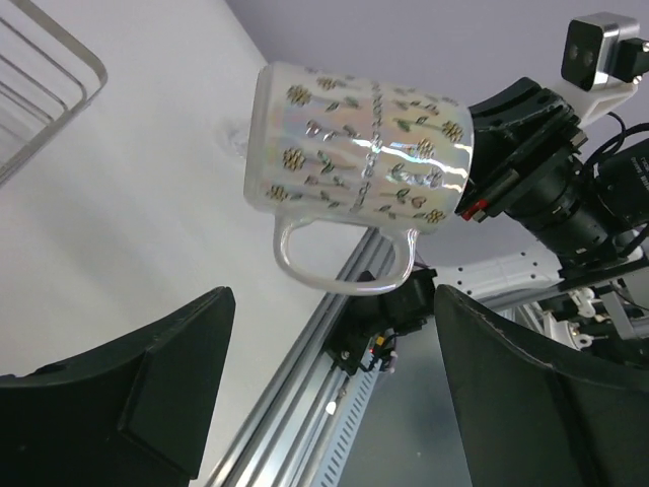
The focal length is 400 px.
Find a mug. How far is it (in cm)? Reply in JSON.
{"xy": [348, 149], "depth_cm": 20.4}
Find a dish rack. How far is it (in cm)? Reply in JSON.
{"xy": [51, 75], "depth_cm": 42.1}
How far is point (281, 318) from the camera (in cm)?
54.2
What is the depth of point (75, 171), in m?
0.403
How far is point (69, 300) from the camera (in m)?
0.355
